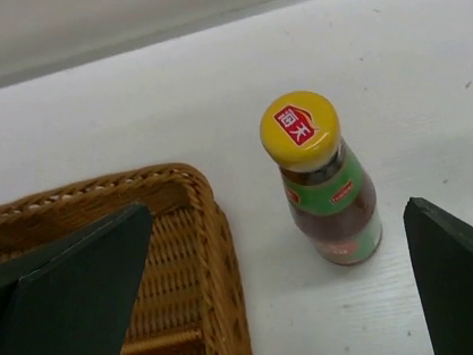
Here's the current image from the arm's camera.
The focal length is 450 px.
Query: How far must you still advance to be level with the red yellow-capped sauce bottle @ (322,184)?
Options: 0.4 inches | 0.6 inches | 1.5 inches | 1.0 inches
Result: 1.5 inches
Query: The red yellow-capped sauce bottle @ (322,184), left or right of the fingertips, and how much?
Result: right 0.8 inches
